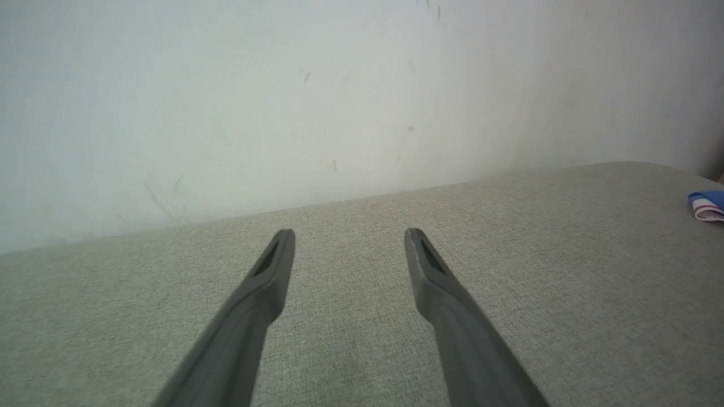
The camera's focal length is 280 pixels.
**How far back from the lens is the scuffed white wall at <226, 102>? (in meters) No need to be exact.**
0.36 metres.

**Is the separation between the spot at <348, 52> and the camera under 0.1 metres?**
No.

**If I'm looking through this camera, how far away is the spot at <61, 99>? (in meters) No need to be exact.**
0.31 metres.

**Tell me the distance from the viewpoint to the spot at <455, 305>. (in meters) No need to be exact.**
0.07 metres.

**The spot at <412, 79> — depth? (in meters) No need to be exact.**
0.41 metres.

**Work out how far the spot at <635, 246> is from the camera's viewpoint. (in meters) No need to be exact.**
0.21 metres.

